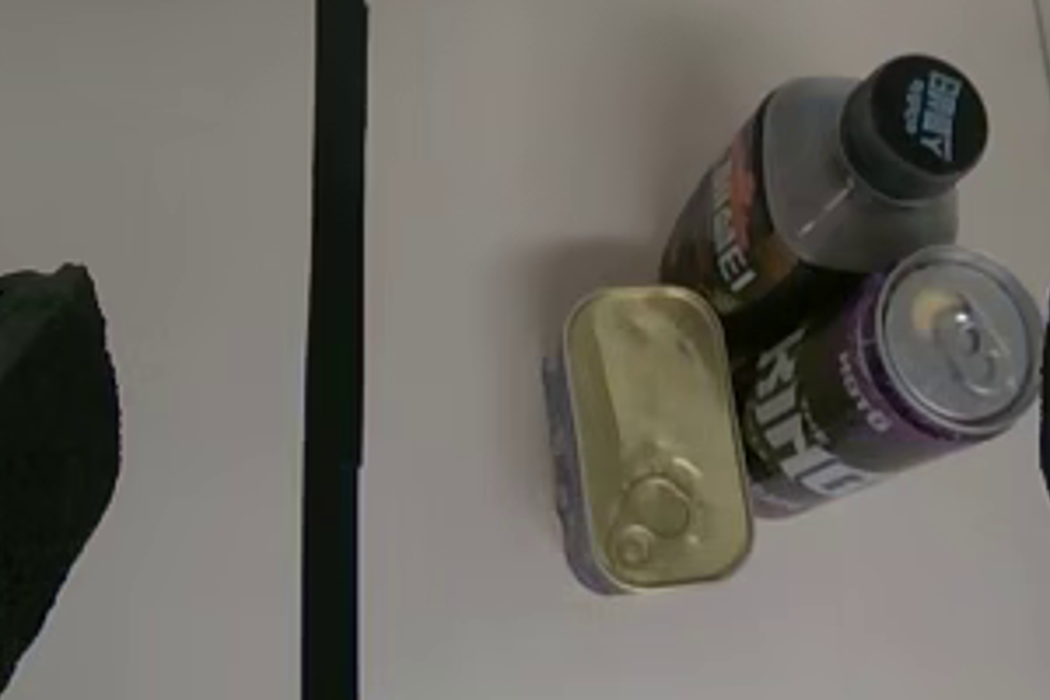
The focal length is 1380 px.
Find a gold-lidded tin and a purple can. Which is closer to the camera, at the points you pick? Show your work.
Gold-lidded tin: at (649, 460), depth ≈ 45.1 cm
Purple can: at (922, 372), depth ≈ 37.9 cm
Depths: 37.9 < 45.1
Answer: purple can
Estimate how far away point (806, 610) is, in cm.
49.9
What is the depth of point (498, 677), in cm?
45.8
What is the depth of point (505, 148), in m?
0.527
